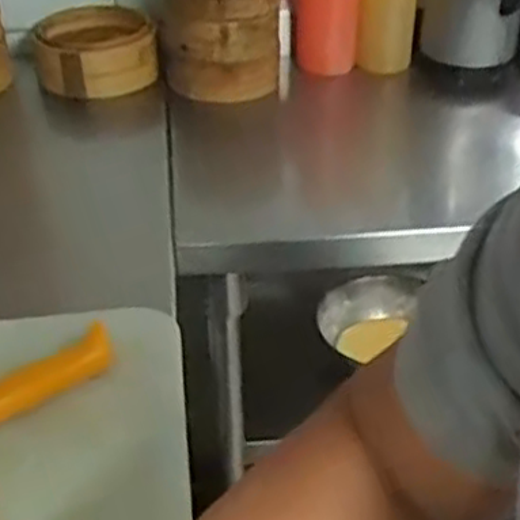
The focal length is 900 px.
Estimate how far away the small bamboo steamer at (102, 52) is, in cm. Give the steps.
Opposite edges: (32, 51), (158, 51)
Real size ~ 16.3 cm
Apparent size = 158 - 32 = 126 px
Distance = focal length * real size / apparent size = 900 * 16.3 / 126 = 116.4 cm
